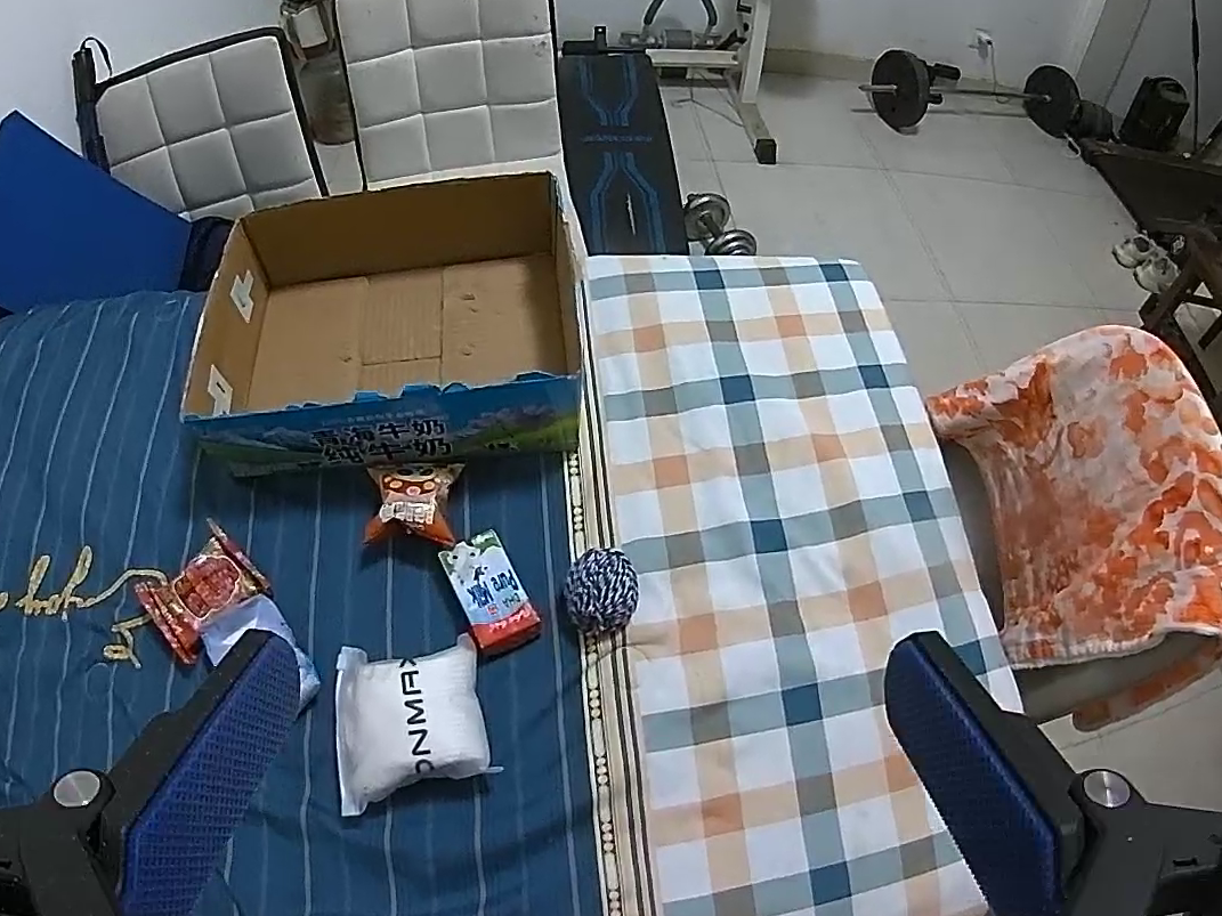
The empty open cardboard box at (393, 311) would linger in the frame longest under a pan in which direction, left or right?
left
If this photo were mirrored left-to-right, would the blue-white yarn ball then appear to the right of the red snack pack at (204, 591)?
no
If this photo were mirrored by mistake, on which side of the red snack pack at (204, 591) would the white soft pack at (410, 728) appear, right or left?
left
